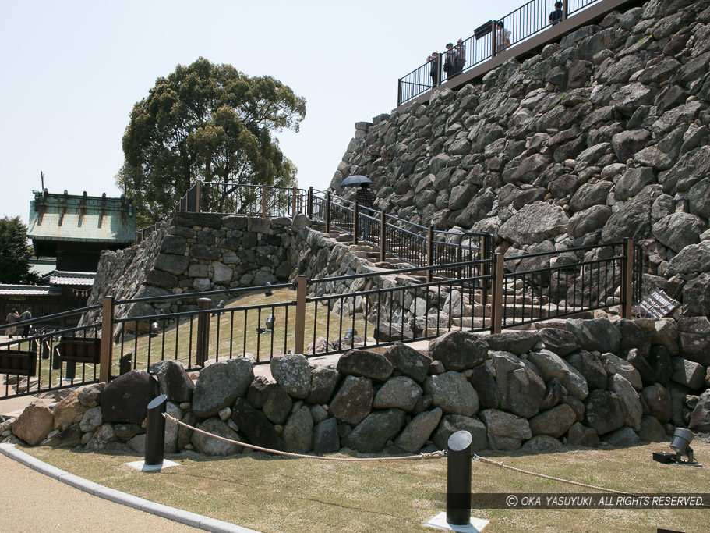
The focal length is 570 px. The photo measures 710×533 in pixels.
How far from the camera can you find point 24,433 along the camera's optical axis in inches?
261

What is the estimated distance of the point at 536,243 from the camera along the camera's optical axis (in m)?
12.3

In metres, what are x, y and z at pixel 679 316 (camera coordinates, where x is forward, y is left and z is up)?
(9.26, -5.19, -0.80)

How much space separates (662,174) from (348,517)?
364 inches

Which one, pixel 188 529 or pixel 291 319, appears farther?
pixel 291 319

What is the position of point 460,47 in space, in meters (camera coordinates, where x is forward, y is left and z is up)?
(20.09, -3.67, 7.65)

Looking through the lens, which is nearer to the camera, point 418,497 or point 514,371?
point 418,497

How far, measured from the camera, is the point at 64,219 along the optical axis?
1331 inches

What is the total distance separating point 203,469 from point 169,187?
1078 inches

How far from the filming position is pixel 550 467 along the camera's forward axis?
6377 millimetres

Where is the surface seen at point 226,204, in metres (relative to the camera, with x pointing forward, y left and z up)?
(31.08, 6.99, 3.35)

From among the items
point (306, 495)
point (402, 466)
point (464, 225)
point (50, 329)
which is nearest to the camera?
point (306, 495)

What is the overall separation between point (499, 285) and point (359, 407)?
8.65ft

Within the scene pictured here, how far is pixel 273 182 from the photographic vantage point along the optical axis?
104 feet

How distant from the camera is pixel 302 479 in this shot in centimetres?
555

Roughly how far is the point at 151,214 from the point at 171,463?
2772 centimetres

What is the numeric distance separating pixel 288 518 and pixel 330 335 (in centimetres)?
573

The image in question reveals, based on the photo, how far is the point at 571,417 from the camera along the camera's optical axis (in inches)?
294

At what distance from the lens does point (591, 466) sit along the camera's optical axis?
6.52 metres

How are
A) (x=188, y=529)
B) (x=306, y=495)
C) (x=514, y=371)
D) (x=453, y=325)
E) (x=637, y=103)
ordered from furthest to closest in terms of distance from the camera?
1. (x=637, y=103)
2. (x=453, y=325)
3. (x=514, y=371)
4. (x=306, y=495)
5. (x=188, y=529)

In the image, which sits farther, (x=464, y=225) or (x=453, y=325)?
(x=464, y=225)

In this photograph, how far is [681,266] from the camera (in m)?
9.54

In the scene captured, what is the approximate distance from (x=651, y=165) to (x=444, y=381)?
688 centimetres
